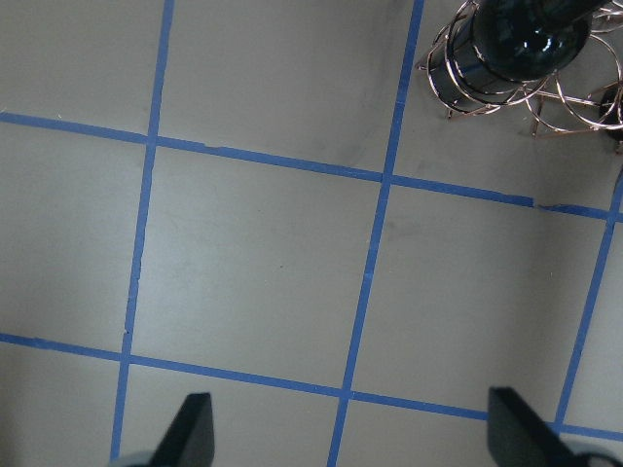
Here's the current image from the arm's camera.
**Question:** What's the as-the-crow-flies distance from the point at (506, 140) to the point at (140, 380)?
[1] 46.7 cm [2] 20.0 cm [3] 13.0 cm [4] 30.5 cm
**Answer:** 1

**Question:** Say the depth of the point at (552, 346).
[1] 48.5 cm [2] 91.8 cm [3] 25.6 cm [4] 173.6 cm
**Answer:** 1

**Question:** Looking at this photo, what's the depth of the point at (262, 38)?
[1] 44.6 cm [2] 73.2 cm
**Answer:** 1

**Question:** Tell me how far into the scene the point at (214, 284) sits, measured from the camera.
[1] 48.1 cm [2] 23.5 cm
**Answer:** 1

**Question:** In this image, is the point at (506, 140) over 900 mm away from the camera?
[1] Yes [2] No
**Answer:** 2

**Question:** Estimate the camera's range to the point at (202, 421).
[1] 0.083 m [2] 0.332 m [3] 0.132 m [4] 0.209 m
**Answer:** 3

